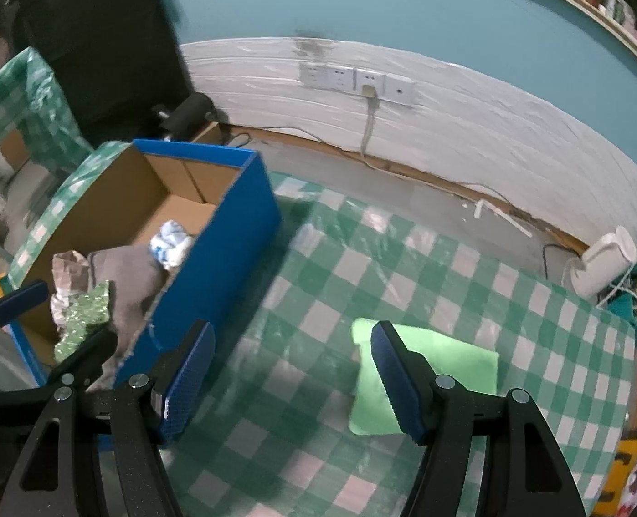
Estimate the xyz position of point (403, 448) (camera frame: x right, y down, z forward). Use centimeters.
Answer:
(8.8, 18.7, 22.2)

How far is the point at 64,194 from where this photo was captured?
1.355ft

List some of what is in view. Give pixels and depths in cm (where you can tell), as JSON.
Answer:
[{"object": "light green cloth", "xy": [451, 360], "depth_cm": 26.1}, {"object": "white appliance", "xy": [606, 260]}, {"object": "checked tablecloth", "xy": [305, 460], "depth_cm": 21.5}, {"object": "box", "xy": [223, 242], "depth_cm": 23.4}]

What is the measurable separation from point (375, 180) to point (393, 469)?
0.82 m

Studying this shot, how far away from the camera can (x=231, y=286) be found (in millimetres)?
271

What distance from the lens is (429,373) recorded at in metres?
0.08

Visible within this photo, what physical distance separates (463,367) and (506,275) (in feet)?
0.40

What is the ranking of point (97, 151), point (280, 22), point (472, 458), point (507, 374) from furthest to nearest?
1. point (280, 22)
2. point (97, 151)
3. point (507, 374)
4. point (472, 458)

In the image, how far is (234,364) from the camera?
247 mm

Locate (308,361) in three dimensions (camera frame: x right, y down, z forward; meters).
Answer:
(-0.008, 0.100, 0.261)

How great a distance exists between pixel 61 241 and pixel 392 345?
1.253 ft

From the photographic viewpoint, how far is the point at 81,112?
20.84 inches

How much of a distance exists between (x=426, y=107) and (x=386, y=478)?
79.7 centimetres

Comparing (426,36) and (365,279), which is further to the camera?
(426,36)

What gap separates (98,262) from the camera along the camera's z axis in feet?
0.89

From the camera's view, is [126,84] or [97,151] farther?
[126,84]

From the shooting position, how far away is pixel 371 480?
20.5cm

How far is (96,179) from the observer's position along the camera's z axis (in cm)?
27.3
